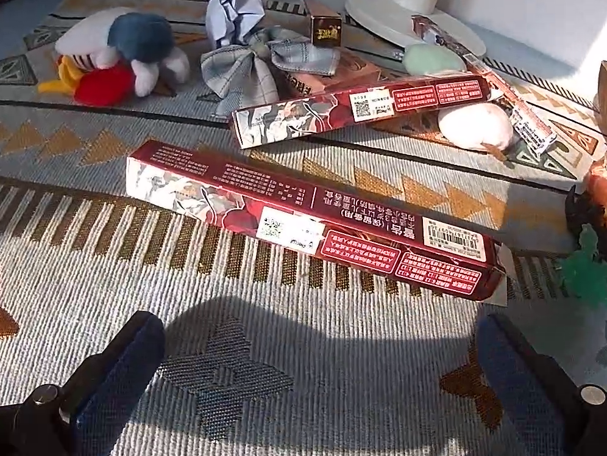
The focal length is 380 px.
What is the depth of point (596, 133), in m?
0.338
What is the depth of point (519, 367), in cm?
7.7
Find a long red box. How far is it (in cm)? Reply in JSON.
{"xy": [309, 220], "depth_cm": 14.0}
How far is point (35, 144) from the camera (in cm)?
15.1
